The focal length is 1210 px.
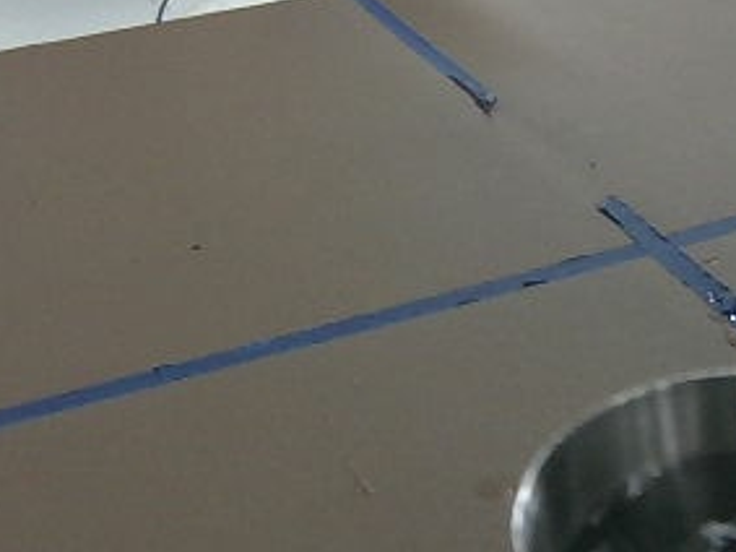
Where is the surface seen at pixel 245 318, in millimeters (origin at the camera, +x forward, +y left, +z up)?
(397, 39, -14)

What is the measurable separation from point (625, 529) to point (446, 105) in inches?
16.68

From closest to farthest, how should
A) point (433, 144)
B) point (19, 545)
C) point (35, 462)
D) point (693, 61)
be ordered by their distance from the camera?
point (19, 545) → point (35, 462) → point (433, 144) → point (693, 61)

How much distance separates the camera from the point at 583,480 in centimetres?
13.3

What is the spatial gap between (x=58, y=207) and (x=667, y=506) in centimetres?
39.9

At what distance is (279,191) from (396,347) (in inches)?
5.38

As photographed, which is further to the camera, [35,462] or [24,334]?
[24,334]

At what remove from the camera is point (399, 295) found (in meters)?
0.397

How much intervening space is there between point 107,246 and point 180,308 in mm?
65

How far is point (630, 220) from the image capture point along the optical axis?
421mm

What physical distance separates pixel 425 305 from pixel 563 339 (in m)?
0.051

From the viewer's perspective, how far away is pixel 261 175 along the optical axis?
0.501 m

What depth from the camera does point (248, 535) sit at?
303 mm

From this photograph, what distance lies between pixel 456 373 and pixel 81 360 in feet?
0.393

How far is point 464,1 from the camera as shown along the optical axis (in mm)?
693

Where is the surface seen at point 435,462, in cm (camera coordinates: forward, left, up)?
(31.7, -1.8, -4.8)

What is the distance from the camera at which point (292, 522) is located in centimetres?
30.5

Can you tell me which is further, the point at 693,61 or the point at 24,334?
the point at 693,61

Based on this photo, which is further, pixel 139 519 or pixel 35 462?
pixel 35 462

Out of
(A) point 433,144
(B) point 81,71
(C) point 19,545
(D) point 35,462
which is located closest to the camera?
(C) point 19,545

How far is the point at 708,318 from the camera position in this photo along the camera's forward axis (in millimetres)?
358

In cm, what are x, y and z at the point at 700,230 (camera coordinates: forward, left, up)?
(40.8, -11.4, 1.5)

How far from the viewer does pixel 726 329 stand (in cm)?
35.2
